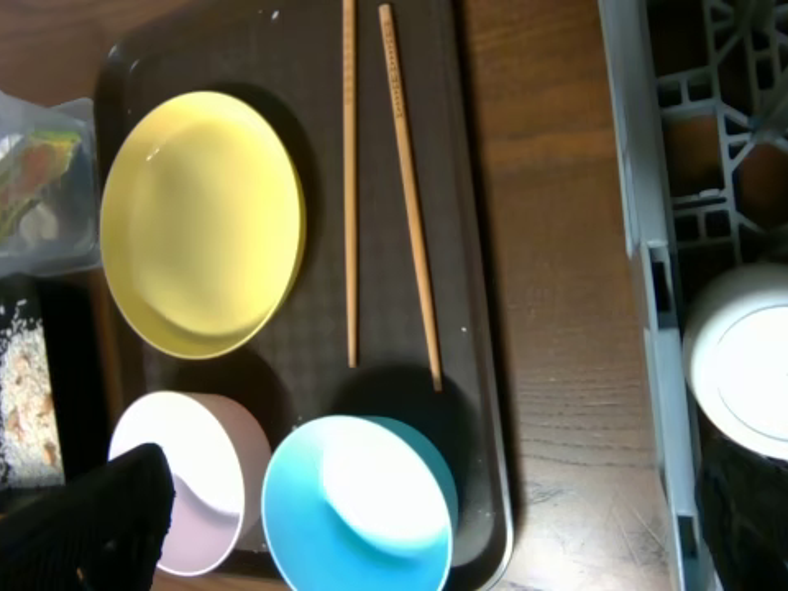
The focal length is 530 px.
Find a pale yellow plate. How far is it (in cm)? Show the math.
Location: (204, 204)
Endpoints: (203, 92), (203, 357)
Size in the image = 357 - 92 = 265 px
Actual size: about 18.3 cm
Depth = focal length * actual size / size in the image = 530 * 18.3 / 265 = 36.6 cm
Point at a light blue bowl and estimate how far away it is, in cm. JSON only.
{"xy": [360, 493], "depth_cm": 34.2}
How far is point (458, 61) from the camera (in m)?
0.313
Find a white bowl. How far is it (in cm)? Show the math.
Location: (207, 434)
Endpoints: (163, 392), (232, 547)
Size in the image = sqrt((232 - 163)^2 + (547 - 392)^2) = 170 px
Actual size: about 11.6 cm
Depth = focal length * actual size / size in the image = 530 * 11.6 / 170 = 36.2 cm
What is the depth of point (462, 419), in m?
0.315
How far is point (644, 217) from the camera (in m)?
0.186
